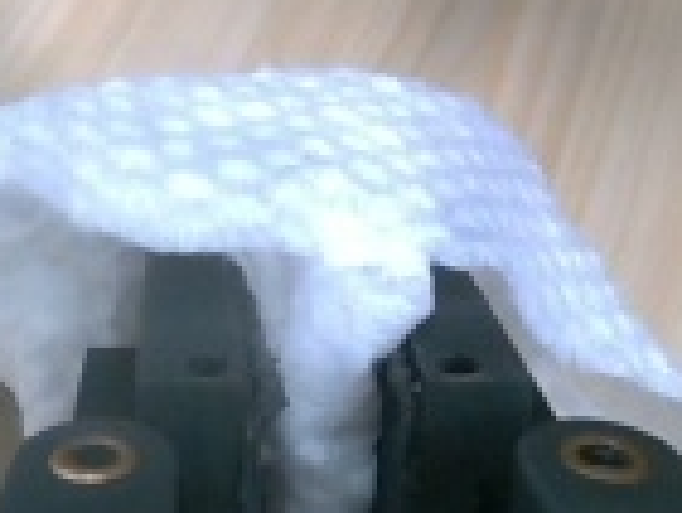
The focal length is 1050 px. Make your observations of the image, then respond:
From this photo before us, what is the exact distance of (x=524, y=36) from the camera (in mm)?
185

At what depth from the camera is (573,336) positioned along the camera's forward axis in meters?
0.090

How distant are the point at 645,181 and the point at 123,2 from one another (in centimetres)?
8.9

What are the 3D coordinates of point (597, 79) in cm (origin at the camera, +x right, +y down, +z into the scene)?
(4.2, -3.0, 18.4)

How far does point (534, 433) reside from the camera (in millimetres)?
63

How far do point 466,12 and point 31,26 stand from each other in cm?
7.4

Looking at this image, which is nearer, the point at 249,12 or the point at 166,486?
the point at 166,486

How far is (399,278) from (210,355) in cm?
1.6

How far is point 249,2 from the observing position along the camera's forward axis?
0.569 ft

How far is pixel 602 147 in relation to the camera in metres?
0.177

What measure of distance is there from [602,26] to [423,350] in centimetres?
13.6

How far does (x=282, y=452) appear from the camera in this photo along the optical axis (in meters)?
0.073

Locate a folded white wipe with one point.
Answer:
(229,205)

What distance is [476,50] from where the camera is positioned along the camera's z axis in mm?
180

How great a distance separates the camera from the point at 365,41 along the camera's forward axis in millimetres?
175

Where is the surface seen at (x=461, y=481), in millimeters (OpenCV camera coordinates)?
(7, 14, 67)
